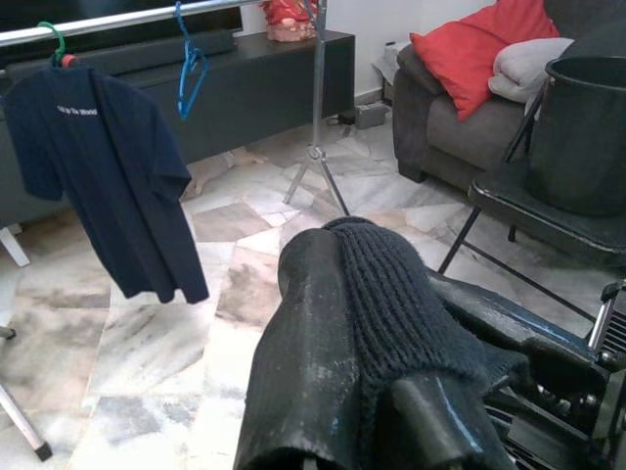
Question: From the camera, how far is point 220,367?
A. 0.168 metres
B. 0.560 metres
C. 0.306 metres
D. 1.024 metres
Answer: D

Question: Can you tell if point 80,408 is more than 0.4 metres away from the camera?
A. No
B. Yes
Answer: B

Question: How far off is point 164,220 from whoever took this picture?
A. 1.943 metres
B. 0.893 metres
Answer: B

